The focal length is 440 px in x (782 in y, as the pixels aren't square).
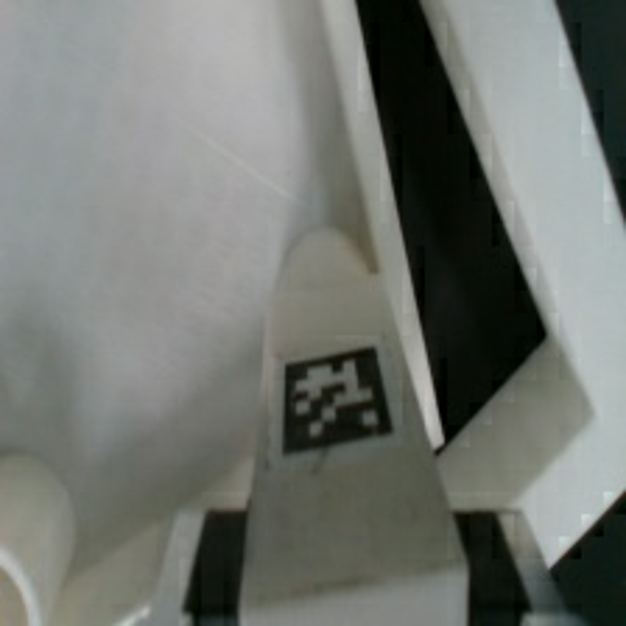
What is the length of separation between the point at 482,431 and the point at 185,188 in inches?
4.29

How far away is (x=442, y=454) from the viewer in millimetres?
160

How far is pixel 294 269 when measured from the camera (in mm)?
138

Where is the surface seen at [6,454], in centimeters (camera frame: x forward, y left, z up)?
(15.8, 11.1, -2.9)

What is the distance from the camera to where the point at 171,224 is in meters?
0.139

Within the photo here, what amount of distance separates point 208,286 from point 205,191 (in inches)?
0.71

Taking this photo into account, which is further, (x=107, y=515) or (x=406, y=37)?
(x=107, y=515)

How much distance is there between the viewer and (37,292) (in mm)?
144

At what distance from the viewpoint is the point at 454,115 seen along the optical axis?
0.437 ft

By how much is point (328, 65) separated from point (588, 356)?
8.7 centimetres

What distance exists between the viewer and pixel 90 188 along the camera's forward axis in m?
0.136

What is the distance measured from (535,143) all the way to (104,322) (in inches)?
5.20

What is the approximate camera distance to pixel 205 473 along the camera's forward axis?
0.160 meters

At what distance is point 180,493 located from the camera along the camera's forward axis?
16.2 centimetres

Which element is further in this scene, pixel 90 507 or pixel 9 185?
pixel 90 507

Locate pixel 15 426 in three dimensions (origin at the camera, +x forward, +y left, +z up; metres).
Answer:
(0.155, 0.106, -0.023)

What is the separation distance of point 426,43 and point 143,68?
82mm

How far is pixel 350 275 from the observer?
0.423 feet

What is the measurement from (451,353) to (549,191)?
1.91 inches

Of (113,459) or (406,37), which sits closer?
(406,37)

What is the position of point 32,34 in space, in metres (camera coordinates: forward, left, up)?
(0.126, 0.081, 0.044)
